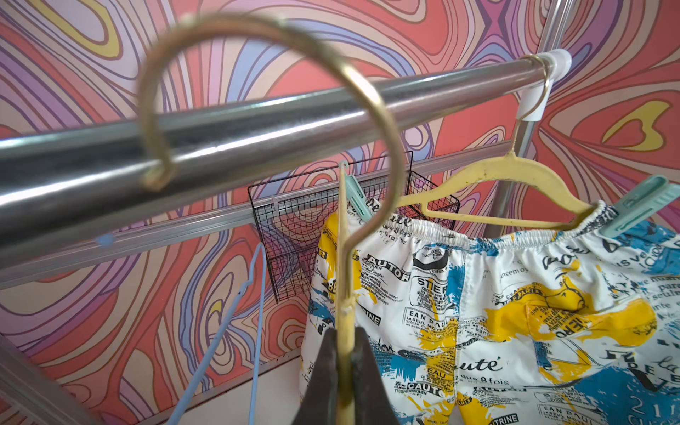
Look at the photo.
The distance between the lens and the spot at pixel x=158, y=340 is 51 cm.
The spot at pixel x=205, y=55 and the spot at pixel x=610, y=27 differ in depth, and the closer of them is the spot at pixel x=205, y=55.
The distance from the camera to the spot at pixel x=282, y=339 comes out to 67 cm.
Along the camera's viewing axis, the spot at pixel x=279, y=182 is 49 cm out.
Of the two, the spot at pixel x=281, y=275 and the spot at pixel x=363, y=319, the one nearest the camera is the spot at pixel x=363, y=319.
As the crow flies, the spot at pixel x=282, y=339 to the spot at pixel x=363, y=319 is 48 cm.
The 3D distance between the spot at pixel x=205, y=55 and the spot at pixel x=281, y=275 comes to 44 cm.
